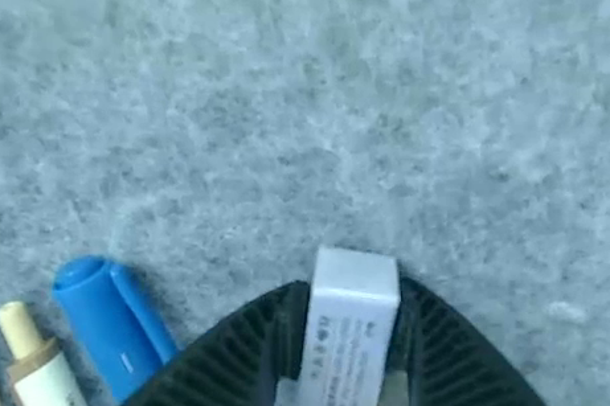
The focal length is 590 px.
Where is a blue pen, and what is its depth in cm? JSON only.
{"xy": [114, 324], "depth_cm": 11.4}
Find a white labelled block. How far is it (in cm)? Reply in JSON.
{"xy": [343, 388], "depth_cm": 10.8}
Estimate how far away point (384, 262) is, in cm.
11.2
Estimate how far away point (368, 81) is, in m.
0.105
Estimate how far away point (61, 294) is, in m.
0.111
